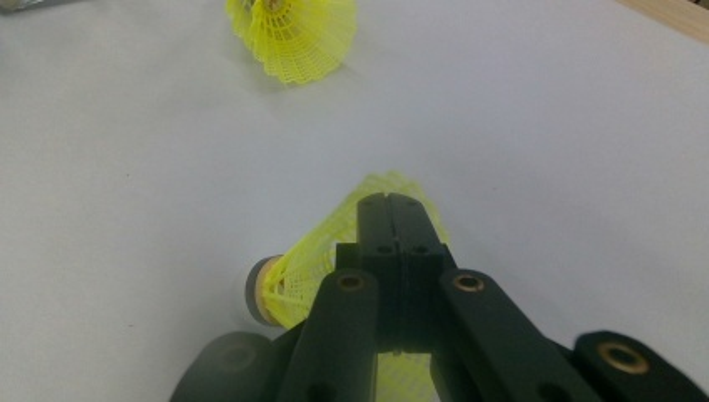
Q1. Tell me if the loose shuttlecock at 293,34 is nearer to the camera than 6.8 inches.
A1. no

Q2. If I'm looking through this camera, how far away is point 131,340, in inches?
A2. 6 inches

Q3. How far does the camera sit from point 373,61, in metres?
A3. 0.24 metres

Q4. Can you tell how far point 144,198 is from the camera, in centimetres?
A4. 18 centimetres

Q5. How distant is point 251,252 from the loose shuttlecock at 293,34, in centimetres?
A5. 15 centimetres

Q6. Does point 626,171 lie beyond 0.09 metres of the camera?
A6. yes

